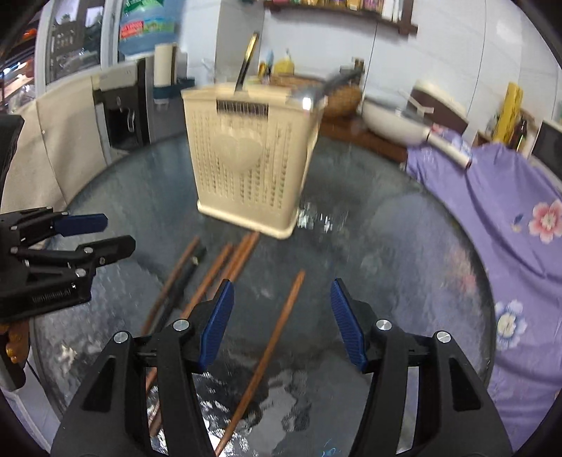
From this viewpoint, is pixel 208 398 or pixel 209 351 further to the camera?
pixel 208 398

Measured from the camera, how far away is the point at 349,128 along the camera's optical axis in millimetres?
682

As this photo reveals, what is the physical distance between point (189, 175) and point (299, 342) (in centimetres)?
31.4

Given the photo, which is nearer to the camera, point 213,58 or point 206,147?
point 206,147

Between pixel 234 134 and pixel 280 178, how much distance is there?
0.207 ft

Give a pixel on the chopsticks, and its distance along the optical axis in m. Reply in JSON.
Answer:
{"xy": [217, 271], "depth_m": 0.211}

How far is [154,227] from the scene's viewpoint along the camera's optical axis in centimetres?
24.8

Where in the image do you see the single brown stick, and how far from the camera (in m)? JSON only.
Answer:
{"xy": [273, 341], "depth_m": 0.169}

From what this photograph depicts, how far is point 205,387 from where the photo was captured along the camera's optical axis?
130 millimetres

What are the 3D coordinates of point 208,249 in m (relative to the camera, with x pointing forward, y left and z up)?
(0.235, 0.082, -0.026)

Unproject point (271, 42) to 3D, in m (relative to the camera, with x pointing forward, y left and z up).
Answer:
(0.853, 0.050, 0.996)

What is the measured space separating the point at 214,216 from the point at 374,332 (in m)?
0.244

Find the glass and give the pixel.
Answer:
(403, 253)

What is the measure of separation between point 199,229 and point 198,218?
0.021 meters

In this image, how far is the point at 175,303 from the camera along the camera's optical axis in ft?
0.590

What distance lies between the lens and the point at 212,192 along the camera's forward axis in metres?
0.255

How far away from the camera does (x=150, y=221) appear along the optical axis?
0.255 meters

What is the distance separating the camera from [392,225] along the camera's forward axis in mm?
308

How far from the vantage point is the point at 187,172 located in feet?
1.154

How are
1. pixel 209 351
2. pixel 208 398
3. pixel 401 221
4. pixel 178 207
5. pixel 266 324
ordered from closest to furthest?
pixel 209 351
pixel 208 398
pixel 266 324
pixel 178 207
pixel 401 221
